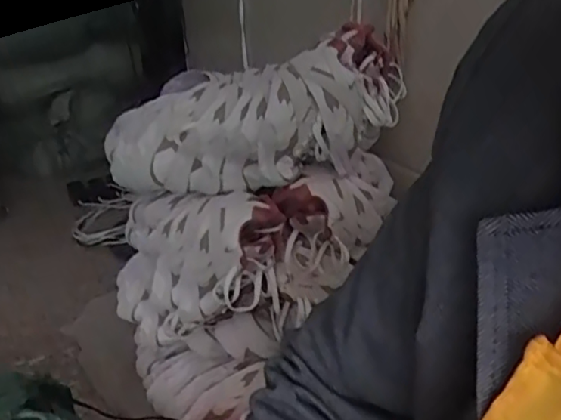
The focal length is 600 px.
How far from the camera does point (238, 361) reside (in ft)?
2.922

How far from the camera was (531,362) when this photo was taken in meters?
0.211

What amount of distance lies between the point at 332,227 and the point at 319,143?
116 mm

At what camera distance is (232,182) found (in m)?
0.754

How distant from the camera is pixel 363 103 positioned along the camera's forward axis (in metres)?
0.733

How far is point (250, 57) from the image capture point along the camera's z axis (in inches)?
42.32

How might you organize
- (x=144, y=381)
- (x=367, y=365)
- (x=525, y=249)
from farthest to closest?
(x=144, y=381)
(x=367, y=365)
(x=525, y=249)

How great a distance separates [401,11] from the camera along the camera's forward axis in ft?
2.560

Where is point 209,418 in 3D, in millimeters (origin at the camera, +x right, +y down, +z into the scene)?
(-104, 304, 874)

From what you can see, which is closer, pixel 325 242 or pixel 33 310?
pixel 325 242

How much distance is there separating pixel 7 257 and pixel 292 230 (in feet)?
1.985

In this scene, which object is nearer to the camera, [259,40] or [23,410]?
[23,410]

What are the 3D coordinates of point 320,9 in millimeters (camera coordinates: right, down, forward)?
(83, -412, 1230)

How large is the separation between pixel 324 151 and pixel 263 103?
0.337ft

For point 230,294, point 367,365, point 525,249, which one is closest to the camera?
point 525,249

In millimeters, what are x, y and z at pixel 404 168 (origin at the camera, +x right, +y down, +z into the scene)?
(184, -62, 892)

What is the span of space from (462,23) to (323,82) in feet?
0.853

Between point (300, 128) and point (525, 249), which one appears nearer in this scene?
point (525, 249)

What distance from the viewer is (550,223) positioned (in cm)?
23.6

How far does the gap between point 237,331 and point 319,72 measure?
406mm

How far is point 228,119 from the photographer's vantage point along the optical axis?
69.9 cm

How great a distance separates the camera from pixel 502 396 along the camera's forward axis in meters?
0.219

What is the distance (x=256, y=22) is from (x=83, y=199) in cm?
45.5
